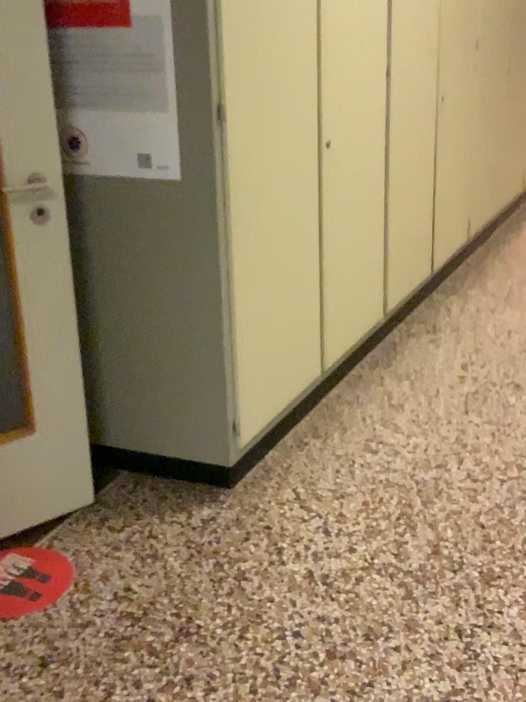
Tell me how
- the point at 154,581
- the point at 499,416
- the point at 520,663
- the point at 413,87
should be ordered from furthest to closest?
1. the point at 413,87
2. the point at 499,416
3. the point at 154,581
4. the point at 520,663

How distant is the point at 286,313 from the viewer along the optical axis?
115 inches

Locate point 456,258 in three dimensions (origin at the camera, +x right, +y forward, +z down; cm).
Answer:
(101, 475, -48)

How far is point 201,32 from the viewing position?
7.40ft

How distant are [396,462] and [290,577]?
0.66 m

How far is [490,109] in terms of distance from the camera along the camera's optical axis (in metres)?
4.87

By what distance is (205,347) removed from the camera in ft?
8.46

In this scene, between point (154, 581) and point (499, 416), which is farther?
point (499, 416)

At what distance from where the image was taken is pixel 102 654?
2.11 meters

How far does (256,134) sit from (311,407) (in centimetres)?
106

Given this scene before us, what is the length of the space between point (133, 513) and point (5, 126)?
1159 millimetres

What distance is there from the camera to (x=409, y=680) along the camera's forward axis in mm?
2033

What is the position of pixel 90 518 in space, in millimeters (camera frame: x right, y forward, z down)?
(-499, 2662, 482)

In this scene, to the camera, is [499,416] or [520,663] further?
[499,416]

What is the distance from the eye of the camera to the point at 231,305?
257 centimetres

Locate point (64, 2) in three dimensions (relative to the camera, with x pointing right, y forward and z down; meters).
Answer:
(-0.52, 2.33, -0.92)

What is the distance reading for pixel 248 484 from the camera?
2.79 meters

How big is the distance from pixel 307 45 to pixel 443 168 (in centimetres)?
167

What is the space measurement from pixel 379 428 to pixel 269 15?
1385 mm

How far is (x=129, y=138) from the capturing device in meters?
2.42

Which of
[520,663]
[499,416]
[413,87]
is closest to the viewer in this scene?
[520,663]

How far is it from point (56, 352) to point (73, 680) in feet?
2.84
